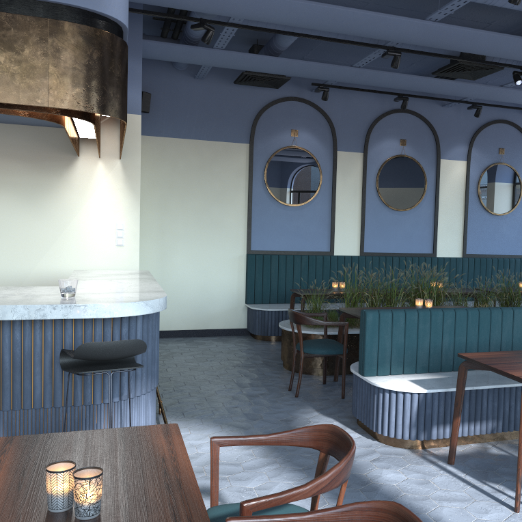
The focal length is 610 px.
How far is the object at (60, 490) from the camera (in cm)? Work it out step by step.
Edge pixels: (61, 461), (57, 512)
Real size ≈ 14.4 cm
Size in pixels = √((61 − 57)² + (512 − 461)²) = 51 px
Depth = focal length × real size / size in pixels = 610 × 14.4 / 51 = 172.2 cm
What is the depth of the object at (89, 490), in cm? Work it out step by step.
Edge pixels: (87, 467), (87, 519)
Real size ≈ 14.4 cm
Size in pixels = 519 − 467 = 52 px
Depth = focal length × real size / size in pixels = 610 × 14.4 / 52 = 168.9 cm
